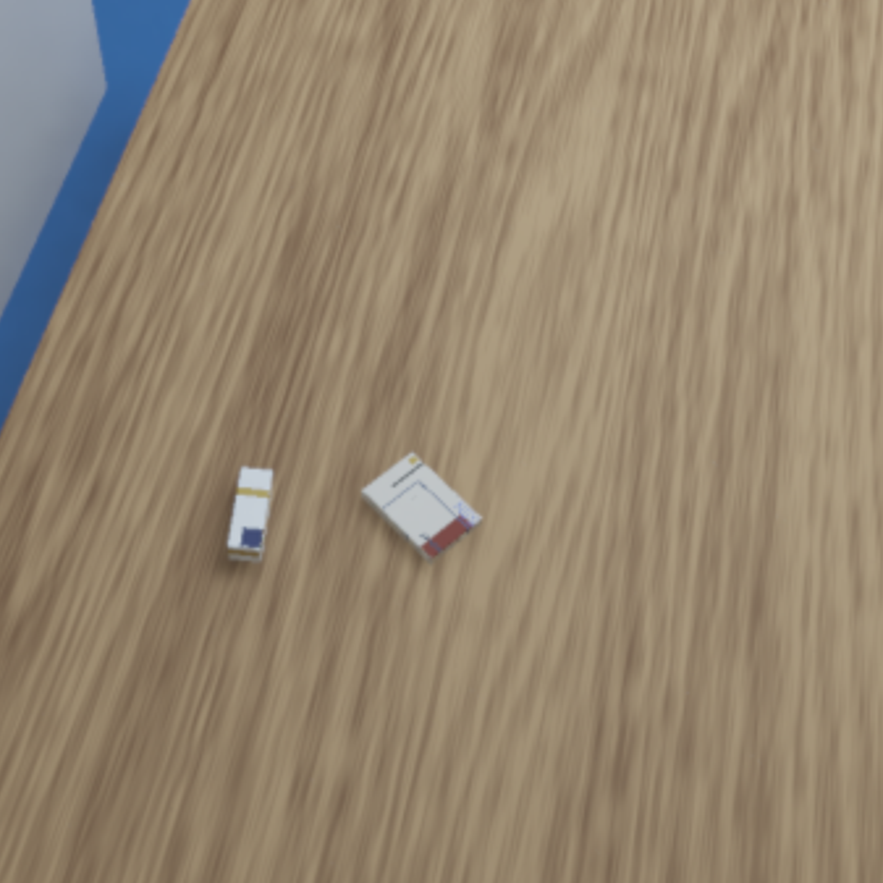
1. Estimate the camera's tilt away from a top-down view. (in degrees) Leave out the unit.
32
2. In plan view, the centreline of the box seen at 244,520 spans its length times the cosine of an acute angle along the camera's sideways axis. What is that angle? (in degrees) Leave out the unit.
86
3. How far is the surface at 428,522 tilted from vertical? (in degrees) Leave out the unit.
90
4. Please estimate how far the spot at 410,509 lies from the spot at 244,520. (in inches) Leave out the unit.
4
